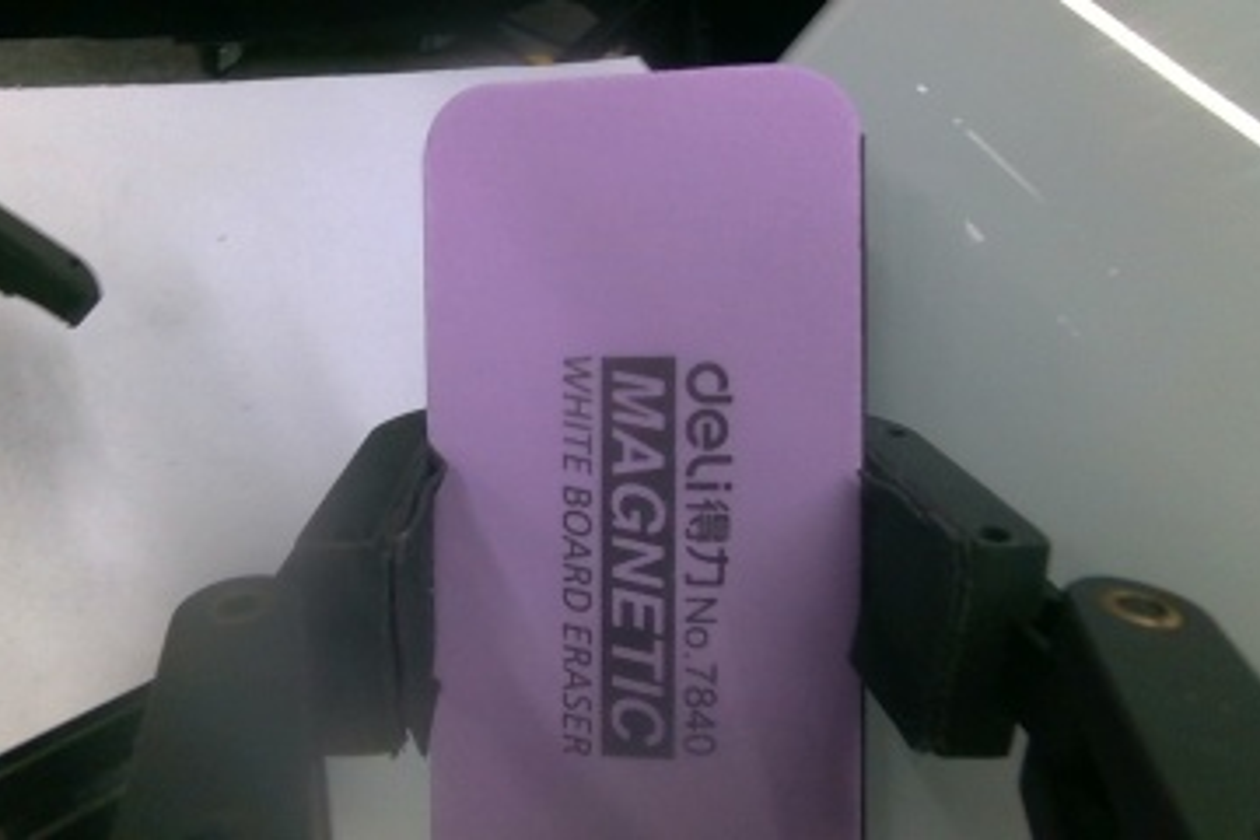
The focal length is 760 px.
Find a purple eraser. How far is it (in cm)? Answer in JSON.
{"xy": [645, 197], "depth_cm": 8.5}
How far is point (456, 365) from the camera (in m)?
0.089
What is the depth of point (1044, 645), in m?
0.068
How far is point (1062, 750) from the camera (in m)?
0.065
